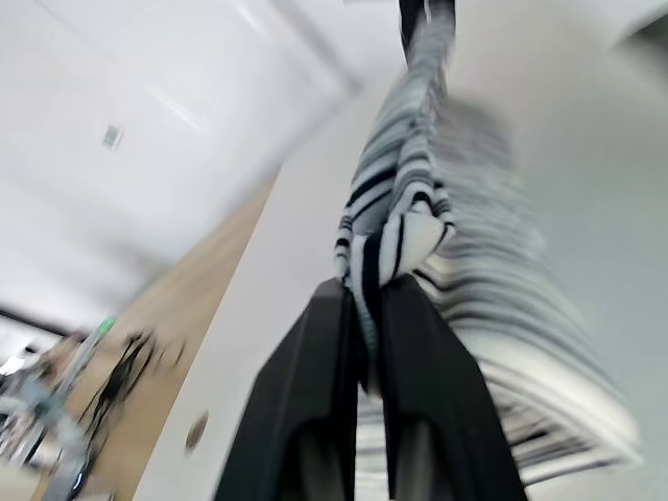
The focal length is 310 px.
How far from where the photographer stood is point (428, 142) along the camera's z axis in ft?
0.35

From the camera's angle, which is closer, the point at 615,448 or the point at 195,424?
the point at 615,448

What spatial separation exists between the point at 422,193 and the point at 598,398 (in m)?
0.14

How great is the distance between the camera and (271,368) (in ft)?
0.20

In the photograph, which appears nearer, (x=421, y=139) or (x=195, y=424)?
(x=421, y=139)

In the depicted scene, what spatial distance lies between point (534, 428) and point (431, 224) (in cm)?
13.0

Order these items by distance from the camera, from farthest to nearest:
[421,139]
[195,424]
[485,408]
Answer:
[195,424], [421,139], [485,408]

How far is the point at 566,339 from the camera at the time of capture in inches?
6.57

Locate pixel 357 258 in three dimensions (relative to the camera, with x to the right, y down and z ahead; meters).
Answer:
(0.003, -0.002, 0.078)

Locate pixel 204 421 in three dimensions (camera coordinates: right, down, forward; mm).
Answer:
(-174, 188, 388)

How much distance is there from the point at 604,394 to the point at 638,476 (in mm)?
34

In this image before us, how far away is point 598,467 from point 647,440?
0.91 inches

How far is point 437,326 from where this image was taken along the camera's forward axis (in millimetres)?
65

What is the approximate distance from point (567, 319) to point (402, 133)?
0.467 ft

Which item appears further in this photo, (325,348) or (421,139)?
(421,139)

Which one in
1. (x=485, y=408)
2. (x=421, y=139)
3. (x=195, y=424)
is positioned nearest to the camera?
(x=485, y=408)

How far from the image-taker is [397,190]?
92 millimetres

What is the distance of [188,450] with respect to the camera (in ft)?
1.23

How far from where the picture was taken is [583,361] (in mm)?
158

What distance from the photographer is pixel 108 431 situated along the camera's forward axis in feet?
1.92

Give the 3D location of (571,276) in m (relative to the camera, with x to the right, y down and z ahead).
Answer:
(0.135, 0.005, 0.189)

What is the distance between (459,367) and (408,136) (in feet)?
0.27

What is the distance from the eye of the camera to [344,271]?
0.262ft
